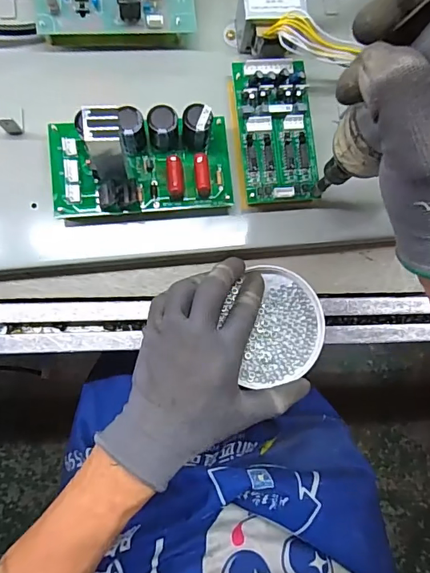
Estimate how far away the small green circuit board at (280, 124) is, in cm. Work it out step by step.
Edge pixels: (267, 59), (284, 203)
True size ≈ 11.3 cm
Size in the image = √((284 − 267)² + (203 − 59)²) = 145 px
Focal length ≈ 450 px
Depth = focal length × true size / size in the image = 450 × 11.3 / 145 = 35.1 cm
